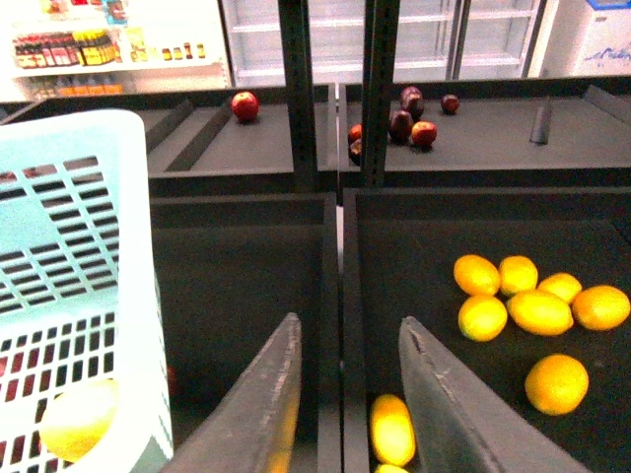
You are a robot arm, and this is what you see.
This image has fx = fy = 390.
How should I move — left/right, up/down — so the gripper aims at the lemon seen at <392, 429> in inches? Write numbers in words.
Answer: right by three inches, down by fourteen inches
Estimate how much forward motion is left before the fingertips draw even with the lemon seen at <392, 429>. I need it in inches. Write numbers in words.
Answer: nine inches
